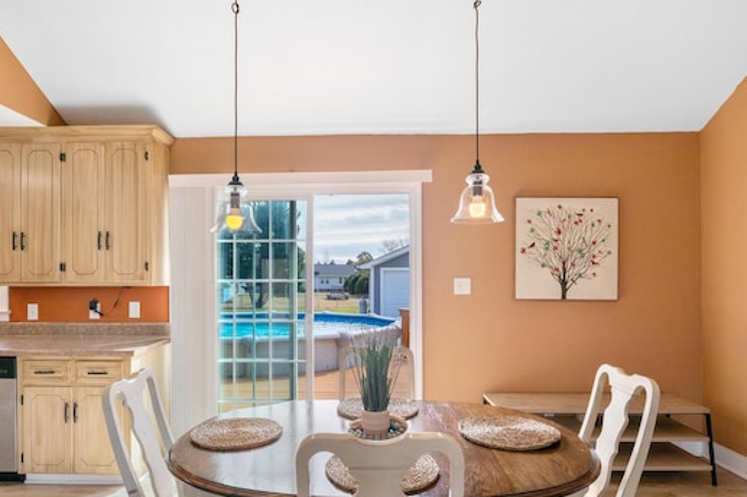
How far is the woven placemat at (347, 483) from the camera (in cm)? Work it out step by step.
Edges: (325, 475), (439, 474)
Real size ~ 30.9 cm
Size in the image = sqrt((439 - 325)**2 + (475 - 474)**2) = 114 px
Focal length ~ 490 px
Depth = focal length * real size / size in the image = 490 * 30.9 / 114 = 132.8 cm
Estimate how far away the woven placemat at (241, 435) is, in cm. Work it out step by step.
Edges: (188, 434), (282, 434)
Real size ~ 32.5 cm
Size in the image = 282 - 188 = 94 px
Depth = focal length * real size / size in the image = 490 * 32.5 / 94 = 169.4 cm
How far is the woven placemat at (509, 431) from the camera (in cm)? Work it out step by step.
Edges: (458, 431), (561, 435)
Real size ~ 35.5 cm
Size in the image = sqrt((561 - 458)**2 + (435 - 431)**2) = 103 px
Depth = focal length * real size / size in the image = 490 * 35.5 / 103 = 168.9 cm
